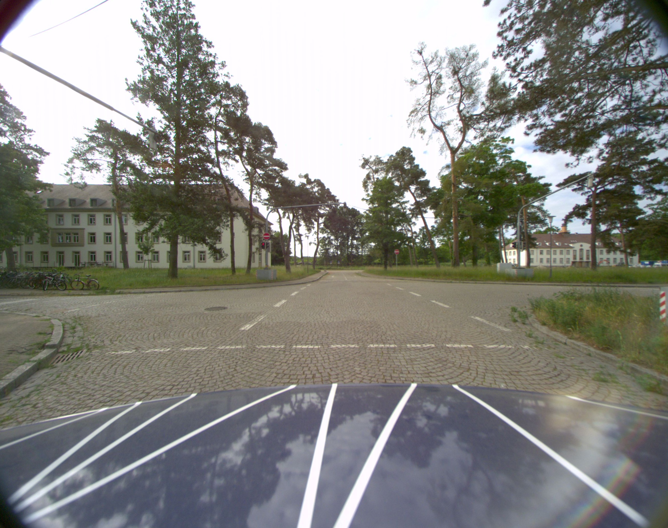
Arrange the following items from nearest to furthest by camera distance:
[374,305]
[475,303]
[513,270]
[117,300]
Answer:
[374,305], [475,303], [117,300], [513,270]

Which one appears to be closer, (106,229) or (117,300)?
(117,300)

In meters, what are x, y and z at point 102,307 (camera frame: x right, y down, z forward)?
(-9.44, 1.64, 9.52)

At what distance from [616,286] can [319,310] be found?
76.6ft

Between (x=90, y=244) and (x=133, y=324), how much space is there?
55102 mm

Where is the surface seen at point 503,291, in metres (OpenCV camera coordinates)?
(10.08, 1.51, 14.02)

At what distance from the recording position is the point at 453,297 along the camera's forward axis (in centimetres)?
1181

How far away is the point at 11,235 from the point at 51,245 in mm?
35854

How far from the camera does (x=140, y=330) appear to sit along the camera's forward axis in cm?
625

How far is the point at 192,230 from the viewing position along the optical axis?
14.8 meters

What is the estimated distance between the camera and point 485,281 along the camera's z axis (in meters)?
21.0

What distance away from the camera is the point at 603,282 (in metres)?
18.1

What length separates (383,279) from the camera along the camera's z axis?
1040 inches

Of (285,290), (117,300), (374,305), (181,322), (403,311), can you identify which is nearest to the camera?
(181,322)

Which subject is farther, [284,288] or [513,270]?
[513,270]

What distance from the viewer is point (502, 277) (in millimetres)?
20884

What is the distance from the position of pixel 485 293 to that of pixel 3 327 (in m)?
19.2

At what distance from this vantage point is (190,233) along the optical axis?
14.8m

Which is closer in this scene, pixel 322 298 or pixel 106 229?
pixel 322 298

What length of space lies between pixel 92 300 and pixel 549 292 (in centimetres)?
2431

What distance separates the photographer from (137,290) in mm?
14636

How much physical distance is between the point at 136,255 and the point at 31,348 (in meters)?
50.1

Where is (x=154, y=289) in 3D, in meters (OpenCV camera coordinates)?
(-11.48, 1.48, 14.87)
